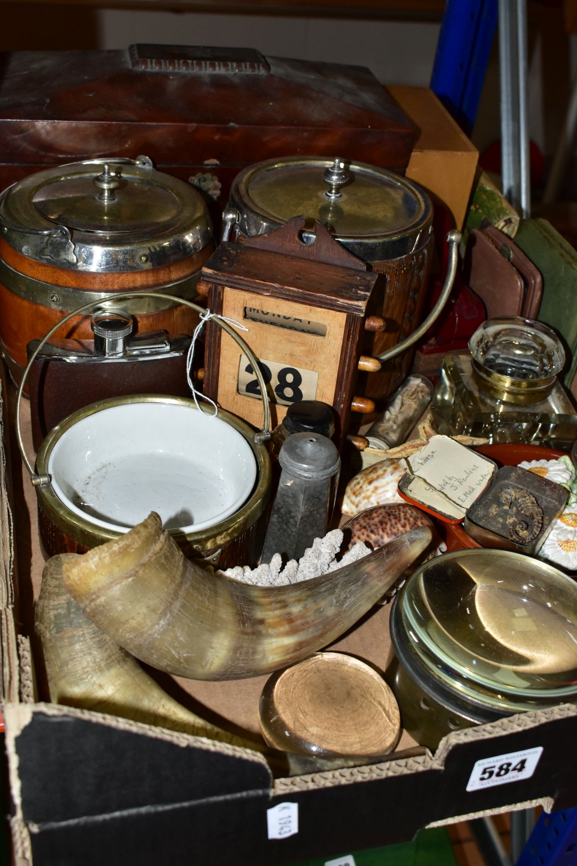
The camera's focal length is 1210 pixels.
### Before I do anything, I need to know how wide the wooden perpetual calendar is.
Around 12.7 centimeters across.

### Estimate the physical length of the white ceramic liner bowl from the picture.
It comes to about 13.3 centimeters.

